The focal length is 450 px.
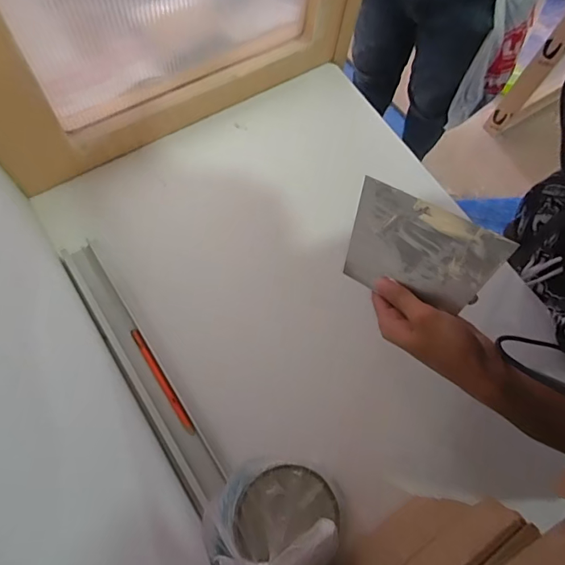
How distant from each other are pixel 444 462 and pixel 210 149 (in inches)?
20.16

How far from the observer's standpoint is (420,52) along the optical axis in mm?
1050

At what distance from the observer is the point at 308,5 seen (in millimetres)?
620

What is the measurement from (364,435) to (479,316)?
239 mm

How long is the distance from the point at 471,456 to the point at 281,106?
0.54 meters

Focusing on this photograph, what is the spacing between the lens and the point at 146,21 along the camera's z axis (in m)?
0.62

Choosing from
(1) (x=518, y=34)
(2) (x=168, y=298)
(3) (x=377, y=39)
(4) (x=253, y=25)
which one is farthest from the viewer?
(3) (x=377, y=39)

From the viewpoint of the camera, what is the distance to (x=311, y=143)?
67.3cm

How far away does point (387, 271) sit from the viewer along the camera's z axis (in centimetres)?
43.4

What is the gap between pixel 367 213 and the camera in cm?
43.5

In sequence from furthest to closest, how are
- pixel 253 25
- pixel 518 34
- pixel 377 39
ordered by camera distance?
pixel 377 39
pixel 518 34
pixel 253 25

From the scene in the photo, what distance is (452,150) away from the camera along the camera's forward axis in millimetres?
1715

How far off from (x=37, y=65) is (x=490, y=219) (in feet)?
4.71

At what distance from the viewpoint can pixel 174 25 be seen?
626 millimetres

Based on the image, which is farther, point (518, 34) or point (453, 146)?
point (453, 146)

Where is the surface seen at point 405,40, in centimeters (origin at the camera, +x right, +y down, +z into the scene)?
(29.9, -59.0, 108.2)

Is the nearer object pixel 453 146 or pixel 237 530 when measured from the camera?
pixel 237 530

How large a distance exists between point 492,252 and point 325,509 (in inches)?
9.87

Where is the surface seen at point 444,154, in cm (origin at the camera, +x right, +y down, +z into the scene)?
(62.1, -49.2, 171.3)

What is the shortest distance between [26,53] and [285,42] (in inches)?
14.15

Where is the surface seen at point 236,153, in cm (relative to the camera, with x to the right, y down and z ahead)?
(-6.7, -19.0, 65.3)

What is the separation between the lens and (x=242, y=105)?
0.67 m
